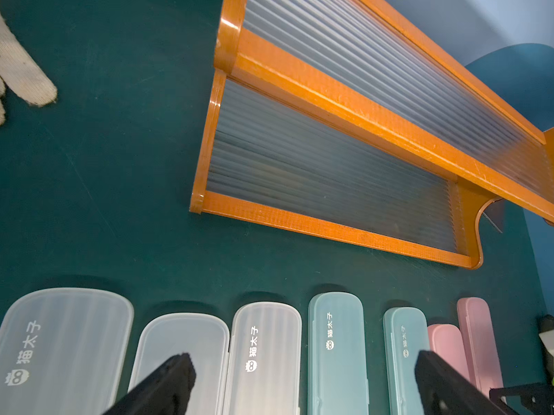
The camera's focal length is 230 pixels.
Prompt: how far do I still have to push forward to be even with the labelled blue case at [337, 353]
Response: around 0.114m

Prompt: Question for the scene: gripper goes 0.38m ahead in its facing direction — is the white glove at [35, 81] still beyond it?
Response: nope

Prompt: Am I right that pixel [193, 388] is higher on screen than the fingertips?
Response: nope

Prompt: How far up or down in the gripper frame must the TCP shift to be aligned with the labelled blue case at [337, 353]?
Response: down by 0.157m

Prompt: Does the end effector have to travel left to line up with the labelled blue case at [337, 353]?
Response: nope

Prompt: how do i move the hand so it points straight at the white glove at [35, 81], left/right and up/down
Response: left by 0.234m, up by 0.101m

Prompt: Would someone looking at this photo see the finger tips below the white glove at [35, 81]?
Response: yep

